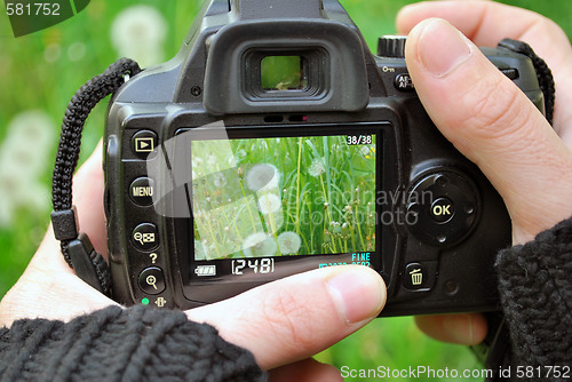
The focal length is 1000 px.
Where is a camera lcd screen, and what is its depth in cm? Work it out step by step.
Pixel: (284, 196)
Edge pixels: (192, 205), (375, 186)
Apparent size = √((375 - 192)² + (205 - 186)²) = 184 px
Actual size ≈ 5.1 cm
Depth = focal length × actual size / apparent size = 1000 × 5.1 / 184 = 27.7 cm
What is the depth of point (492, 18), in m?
0.357
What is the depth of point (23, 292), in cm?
29.6
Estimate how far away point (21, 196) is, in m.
0.395
